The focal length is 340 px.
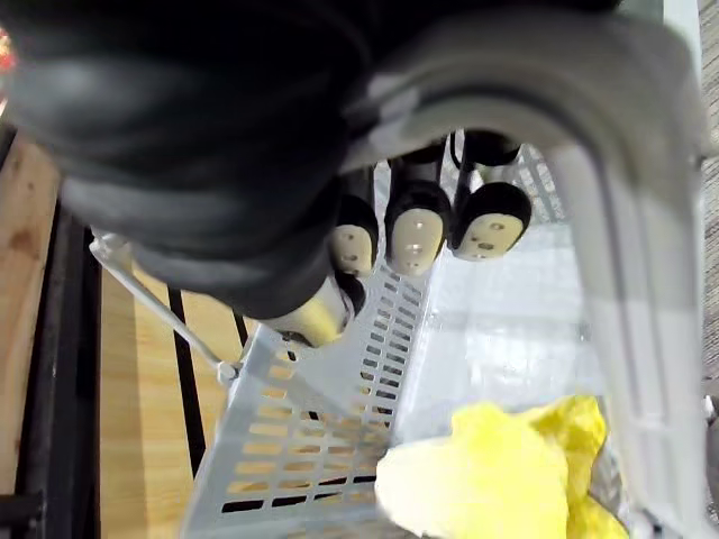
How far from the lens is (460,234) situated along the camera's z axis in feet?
0.349

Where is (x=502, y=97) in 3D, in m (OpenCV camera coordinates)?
(0.023, -0.028, 0.051)

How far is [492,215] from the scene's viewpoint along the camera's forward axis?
0.098 metres

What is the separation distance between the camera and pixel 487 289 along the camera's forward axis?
1.148ft

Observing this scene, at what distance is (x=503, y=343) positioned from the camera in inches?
12.79

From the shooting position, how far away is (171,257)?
6.6cm

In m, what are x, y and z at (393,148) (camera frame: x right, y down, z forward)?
(0.008, -0.024, 0.061)

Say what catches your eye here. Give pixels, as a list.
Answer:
- grey slotted plastic basket [302, 442]

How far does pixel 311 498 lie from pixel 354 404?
7.8cm

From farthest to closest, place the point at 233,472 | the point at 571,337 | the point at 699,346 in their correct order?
the point at 571,337
the point at 233,472
the point at 699,346

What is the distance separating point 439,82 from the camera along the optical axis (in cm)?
5.2

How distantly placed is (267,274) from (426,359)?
31.4 centimetres

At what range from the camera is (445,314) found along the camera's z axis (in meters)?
0.363

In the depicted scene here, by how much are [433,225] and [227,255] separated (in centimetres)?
6.0

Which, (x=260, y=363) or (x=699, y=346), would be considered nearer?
(x=699, y=346)

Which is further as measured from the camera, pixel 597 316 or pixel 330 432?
pixel 330 432

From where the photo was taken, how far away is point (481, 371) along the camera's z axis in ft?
1.070

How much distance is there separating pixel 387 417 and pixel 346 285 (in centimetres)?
26.0
